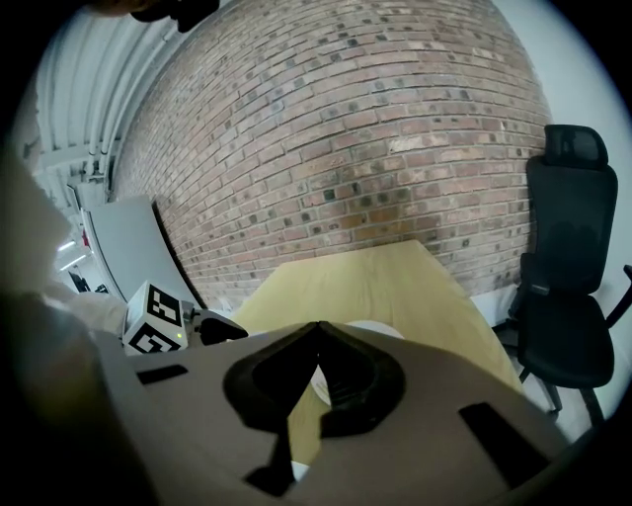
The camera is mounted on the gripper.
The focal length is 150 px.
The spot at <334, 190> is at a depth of 0.542 m.
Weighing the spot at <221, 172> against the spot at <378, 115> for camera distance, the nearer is the spot at <378, 115>.
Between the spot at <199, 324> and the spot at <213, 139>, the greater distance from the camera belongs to the spot at <213, 139>.
